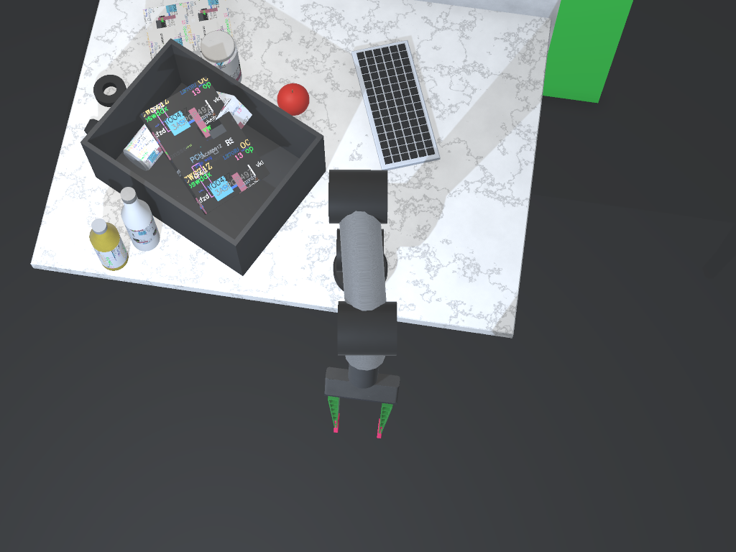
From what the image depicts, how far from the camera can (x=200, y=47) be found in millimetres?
2840

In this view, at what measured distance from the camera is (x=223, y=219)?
2.852 meters

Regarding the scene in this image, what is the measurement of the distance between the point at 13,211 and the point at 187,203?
3.783ft

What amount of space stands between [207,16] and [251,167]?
46.9 cm

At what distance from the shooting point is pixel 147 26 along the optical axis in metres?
2.996

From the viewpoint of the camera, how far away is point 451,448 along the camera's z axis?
11.763 ft

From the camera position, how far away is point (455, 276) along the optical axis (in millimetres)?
2810

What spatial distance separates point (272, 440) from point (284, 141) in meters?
1.030

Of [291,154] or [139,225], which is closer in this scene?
[139,225]

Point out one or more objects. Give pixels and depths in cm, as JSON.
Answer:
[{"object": "book", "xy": [185, 24], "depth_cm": 299.9}, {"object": "jar", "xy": [221, 53], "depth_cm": 283.4}]

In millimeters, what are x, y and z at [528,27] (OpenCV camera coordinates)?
(365, -565, 3024)

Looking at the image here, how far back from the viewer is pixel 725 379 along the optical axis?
143.86 inches

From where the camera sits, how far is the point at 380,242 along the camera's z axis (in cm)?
214.8

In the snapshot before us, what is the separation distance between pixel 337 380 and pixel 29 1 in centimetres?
231.2

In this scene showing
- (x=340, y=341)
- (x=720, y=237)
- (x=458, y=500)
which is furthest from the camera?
(x=720, y=237)

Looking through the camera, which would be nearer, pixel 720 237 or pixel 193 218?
pixel 193 218

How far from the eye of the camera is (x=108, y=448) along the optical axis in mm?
3584

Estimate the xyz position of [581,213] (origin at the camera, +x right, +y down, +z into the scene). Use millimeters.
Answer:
(616, -179, 3829)
